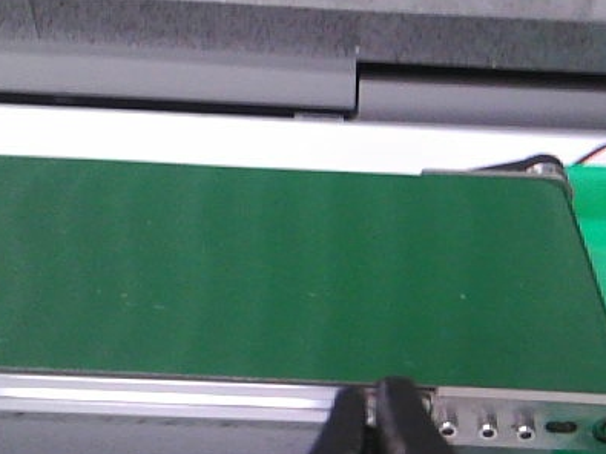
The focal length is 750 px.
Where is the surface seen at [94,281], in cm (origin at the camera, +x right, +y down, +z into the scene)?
(-8.7, 2.3, 32.8)

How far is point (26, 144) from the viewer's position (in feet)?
1.815

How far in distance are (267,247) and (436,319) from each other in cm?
8.6

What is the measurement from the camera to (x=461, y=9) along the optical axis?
1.704 feet

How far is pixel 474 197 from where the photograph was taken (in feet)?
1.231

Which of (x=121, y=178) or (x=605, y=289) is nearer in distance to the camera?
(x=121, y=178)

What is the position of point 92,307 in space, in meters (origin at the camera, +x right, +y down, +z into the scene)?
(-0.084, 0.033, 0.314)

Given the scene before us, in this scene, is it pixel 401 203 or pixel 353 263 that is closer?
pixel 353 263

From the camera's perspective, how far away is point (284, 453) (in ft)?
0.998

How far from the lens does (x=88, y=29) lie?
0.545 meters

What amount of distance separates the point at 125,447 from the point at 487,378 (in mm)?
144

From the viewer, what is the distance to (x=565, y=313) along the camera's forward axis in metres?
0.305

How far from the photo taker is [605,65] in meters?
0.523

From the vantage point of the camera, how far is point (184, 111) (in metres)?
0.599

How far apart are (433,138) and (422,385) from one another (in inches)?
12.42

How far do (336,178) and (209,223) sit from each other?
0.236 ft

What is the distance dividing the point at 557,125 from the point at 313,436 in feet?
1.234

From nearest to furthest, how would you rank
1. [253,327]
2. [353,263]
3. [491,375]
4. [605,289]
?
[491,375] → [253,327] → [353,263] → [605,289]

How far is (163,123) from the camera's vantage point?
57.7 centimetres

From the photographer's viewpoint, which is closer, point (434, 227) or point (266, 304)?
point (266, 304)

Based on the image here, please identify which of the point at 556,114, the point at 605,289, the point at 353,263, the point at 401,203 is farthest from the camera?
the point at 556,114

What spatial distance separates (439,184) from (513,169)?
46 mm

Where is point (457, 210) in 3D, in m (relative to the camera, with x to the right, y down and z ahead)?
(0.076, -0.008, 0.366)
